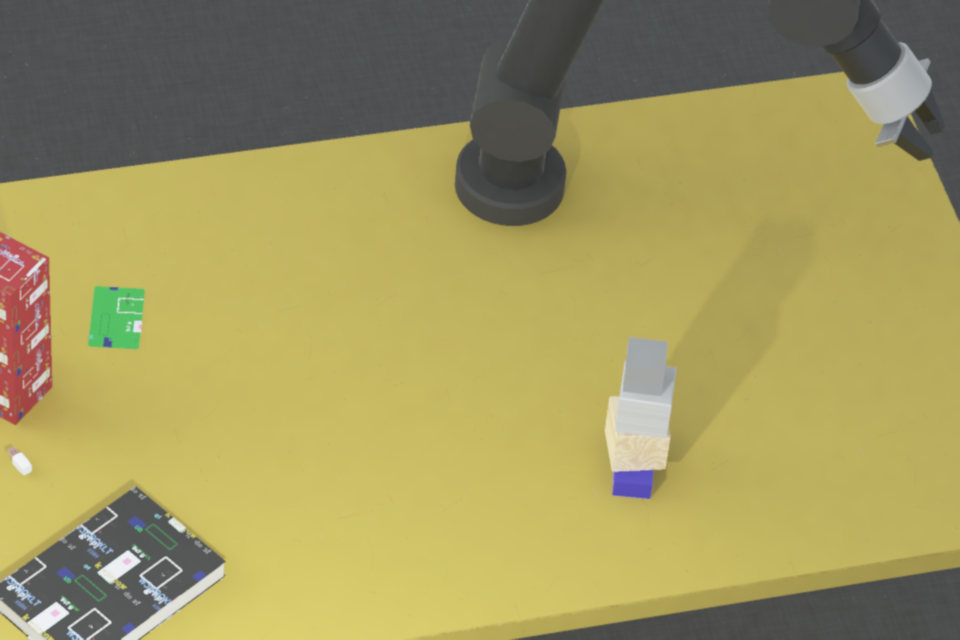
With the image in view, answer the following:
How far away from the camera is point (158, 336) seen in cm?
412.0

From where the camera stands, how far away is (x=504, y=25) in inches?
222.99

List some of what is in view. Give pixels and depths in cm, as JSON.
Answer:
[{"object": "block", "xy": [645, 366], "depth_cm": 390.9}, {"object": "cube", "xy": [646, 409], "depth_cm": 393.8}]

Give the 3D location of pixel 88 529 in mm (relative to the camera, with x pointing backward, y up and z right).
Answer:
(-3910, -210, -392)

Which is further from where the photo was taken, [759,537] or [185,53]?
[185,53]

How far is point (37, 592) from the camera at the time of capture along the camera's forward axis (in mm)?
3853

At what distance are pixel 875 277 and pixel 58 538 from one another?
3.111ft

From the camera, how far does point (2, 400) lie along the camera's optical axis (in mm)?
4008

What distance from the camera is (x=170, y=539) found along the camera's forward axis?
3.909 metres

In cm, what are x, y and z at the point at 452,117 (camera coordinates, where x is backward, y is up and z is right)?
(-553.1, 28.7, -3.9)

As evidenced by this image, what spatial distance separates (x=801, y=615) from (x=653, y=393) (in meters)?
1.108

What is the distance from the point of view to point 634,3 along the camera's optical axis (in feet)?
18.743

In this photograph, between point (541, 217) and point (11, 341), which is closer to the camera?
point (11, 341)

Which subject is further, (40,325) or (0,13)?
(0,13)

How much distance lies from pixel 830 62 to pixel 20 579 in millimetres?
2131

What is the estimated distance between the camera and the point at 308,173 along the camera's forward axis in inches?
169.05

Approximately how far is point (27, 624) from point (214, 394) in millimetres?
365

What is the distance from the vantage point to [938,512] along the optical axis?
13.216 feet
